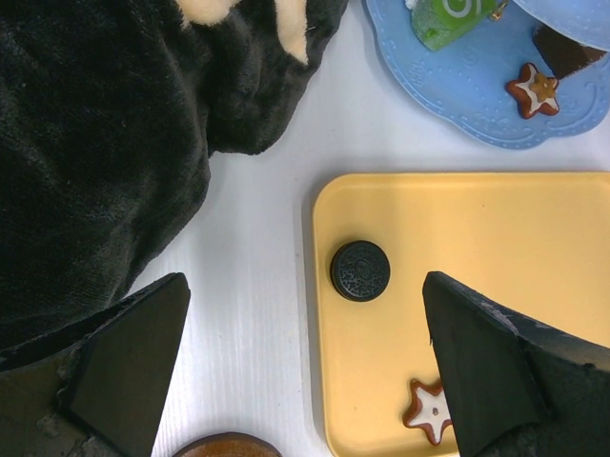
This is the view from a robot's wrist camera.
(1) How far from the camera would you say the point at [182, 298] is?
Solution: Around 144 millimeters.
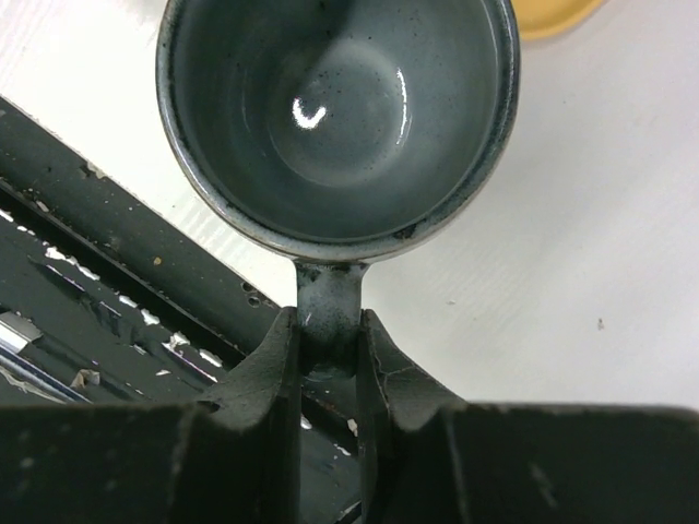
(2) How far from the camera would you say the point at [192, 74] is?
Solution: Around 106 millimeters.
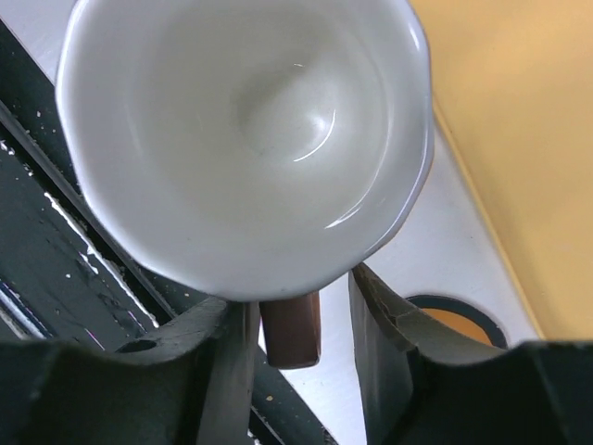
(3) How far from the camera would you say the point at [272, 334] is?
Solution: Around 110 millimeters.
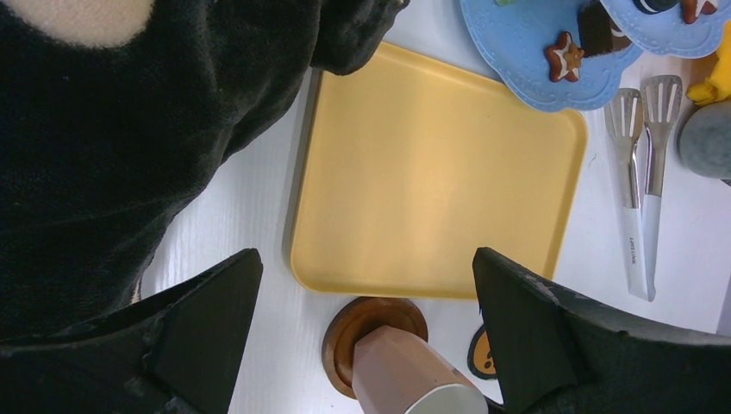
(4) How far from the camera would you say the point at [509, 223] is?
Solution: Around 407 millimeters.
